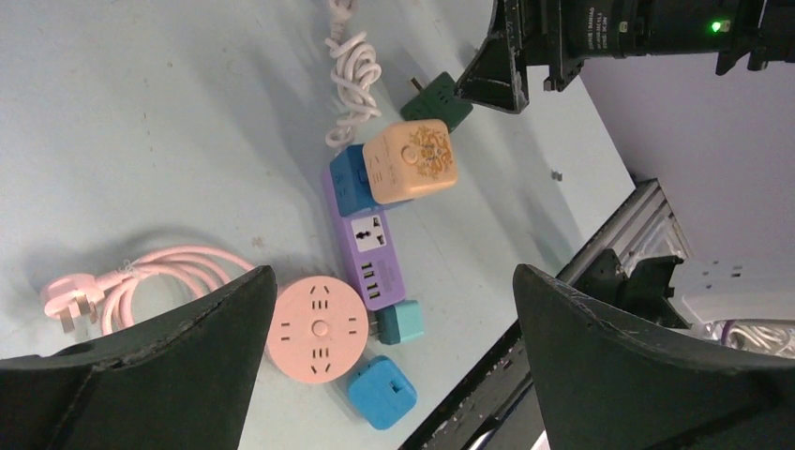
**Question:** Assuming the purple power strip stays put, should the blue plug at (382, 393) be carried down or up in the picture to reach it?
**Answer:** up

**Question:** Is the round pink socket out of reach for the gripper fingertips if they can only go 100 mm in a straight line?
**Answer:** yes

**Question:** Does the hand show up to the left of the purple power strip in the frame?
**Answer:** no

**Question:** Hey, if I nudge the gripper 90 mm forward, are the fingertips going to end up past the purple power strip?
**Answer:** no

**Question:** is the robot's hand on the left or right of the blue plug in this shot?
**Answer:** right

